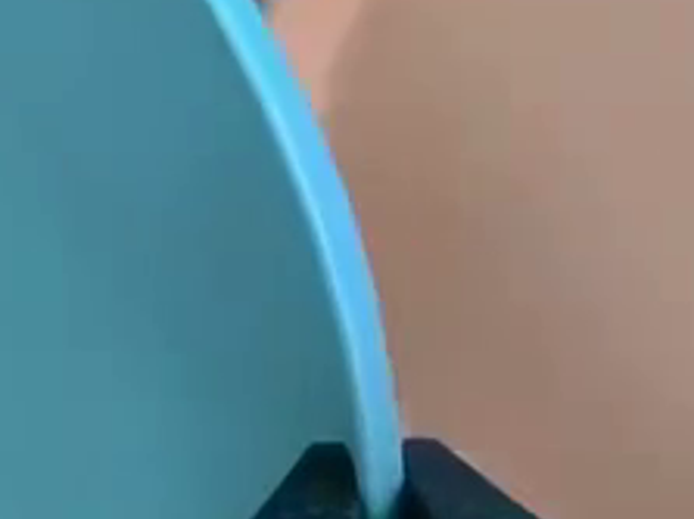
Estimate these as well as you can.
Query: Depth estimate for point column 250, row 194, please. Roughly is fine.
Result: roughly 11 cm
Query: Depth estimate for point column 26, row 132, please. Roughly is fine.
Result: roughly 13 cm
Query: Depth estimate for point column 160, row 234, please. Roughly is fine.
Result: roughly 13 cm
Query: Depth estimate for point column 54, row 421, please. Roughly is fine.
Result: roughly 14 cm
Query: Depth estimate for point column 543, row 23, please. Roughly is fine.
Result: roughly 21 cm
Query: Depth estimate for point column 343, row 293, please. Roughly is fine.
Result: roughly 10 cm
